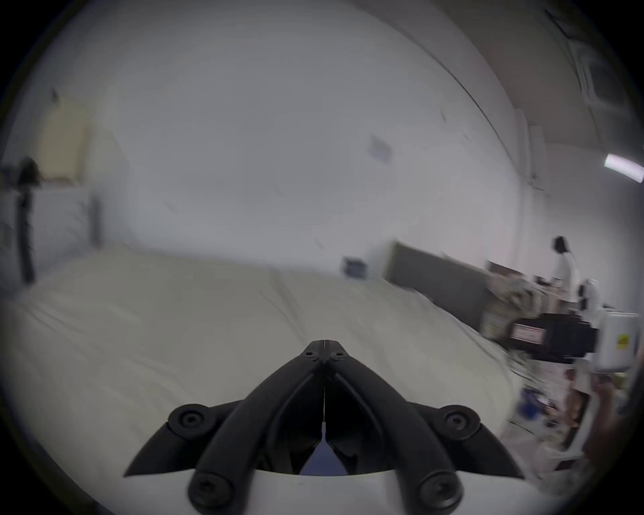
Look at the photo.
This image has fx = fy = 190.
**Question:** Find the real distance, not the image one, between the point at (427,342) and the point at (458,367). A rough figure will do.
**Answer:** Approximately 17 centimeters.

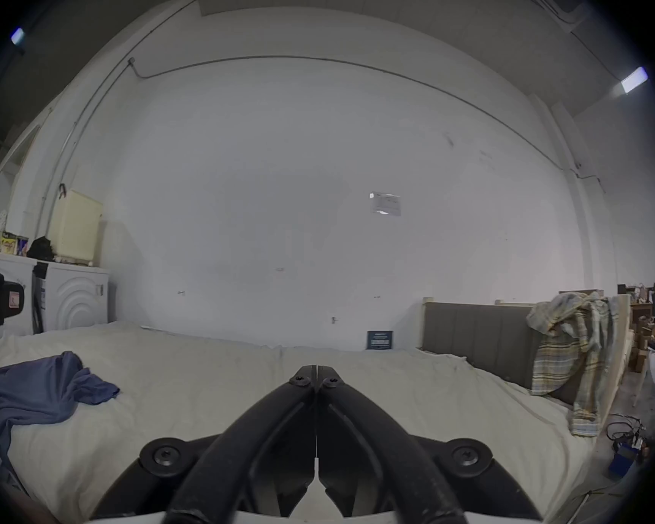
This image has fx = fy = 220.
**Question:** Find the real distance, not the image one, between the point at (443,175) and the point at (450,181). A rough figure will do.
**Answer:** Approximately 8 centimeters.

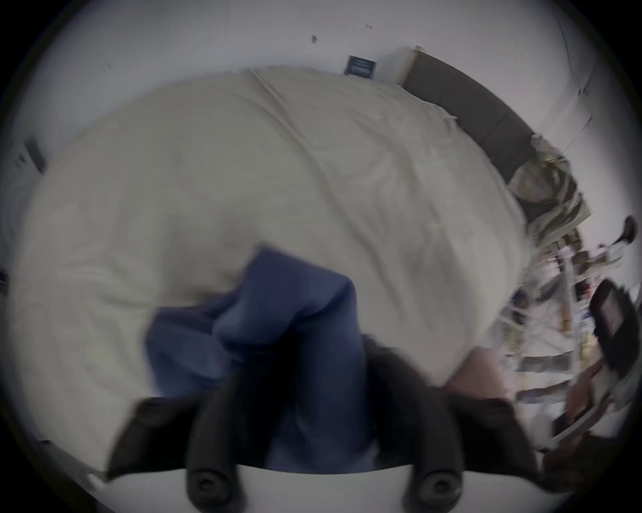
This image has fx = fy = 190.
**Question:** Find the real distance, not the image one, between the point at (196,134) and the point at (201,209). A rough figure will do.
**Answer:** Approximately 22 centimeters.

